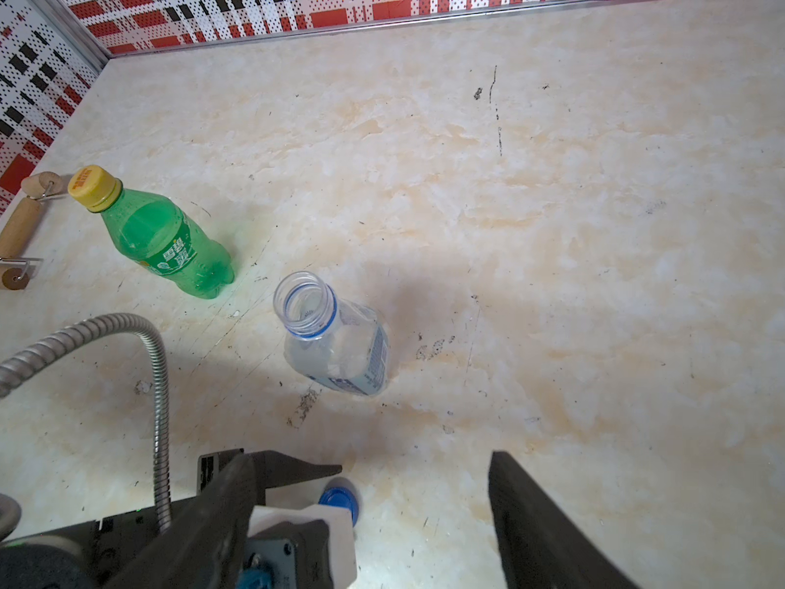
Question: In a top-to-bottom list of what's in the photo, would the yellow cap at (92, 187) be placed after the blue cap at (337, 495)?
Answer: no

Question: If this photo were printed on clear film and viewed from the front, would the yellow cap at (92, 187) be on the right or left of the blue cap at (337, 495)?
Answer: left

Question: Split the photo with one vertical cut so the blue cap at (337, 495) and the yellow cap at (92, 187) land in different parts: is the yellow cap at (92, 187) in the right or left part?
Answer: left

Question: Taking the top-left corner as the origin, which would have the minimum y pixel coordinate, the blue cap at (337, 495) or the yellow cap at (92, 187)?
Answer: the yellow cap

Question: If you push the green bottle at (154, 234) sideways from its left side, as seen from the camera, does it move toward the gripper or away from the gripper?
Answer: toward the gripper

